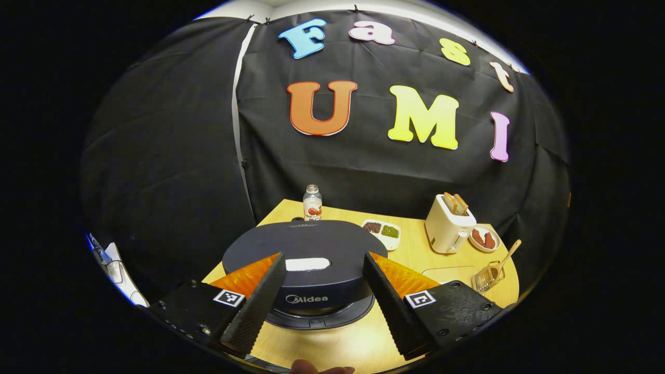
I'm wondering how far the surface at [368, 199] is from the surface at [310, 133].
43.6 cm.
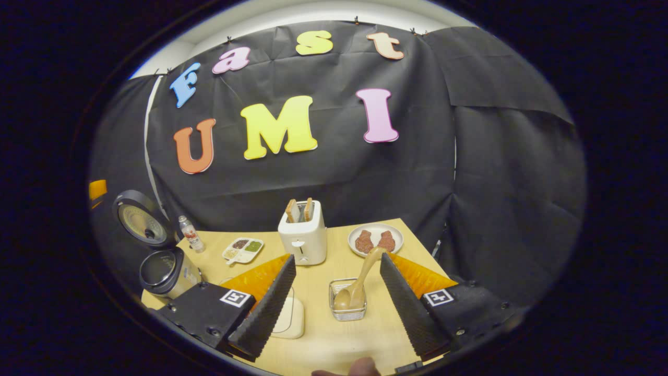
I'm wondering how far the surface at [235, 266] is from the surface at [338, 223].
55.1 cm.
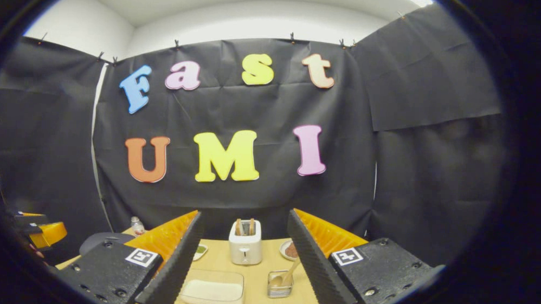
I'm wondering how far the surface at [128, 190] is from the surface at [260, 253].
89.1 cm.
